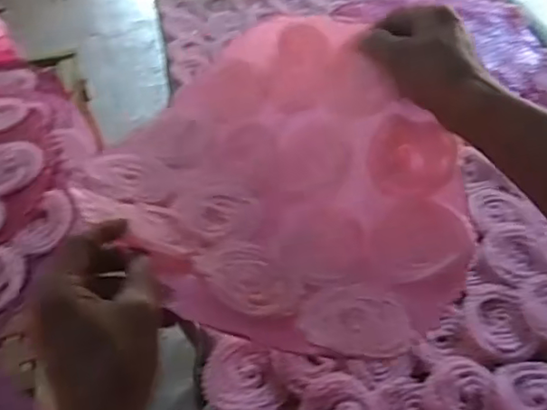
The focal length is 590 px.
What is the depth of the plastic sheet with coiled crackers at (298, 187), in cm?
47.2
